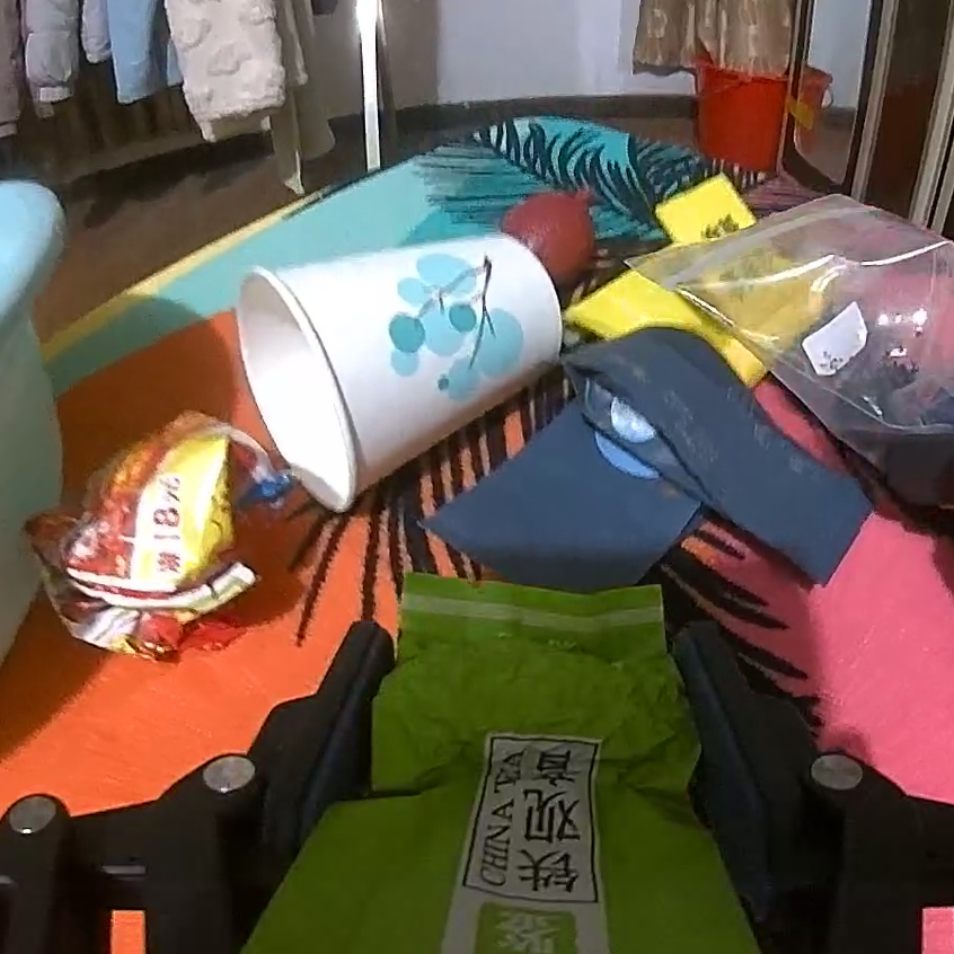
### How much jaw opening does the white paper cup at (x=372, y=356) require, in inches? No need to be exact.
About 2 inches, judging by the image.

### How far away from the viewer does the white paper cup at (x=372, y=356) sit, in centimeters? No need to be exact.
I'd say 17 centimeters.

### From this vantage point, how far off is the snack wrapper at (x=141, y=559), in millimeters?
Roughly 140 millimeters from the viewpoint.

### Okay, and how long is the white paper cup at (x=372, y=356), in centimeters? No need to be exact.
close to 10 centimeters

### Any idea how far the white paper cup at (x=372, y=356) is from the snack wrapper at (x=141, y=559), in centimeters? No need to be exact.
About 8 centimeters, straight-line.

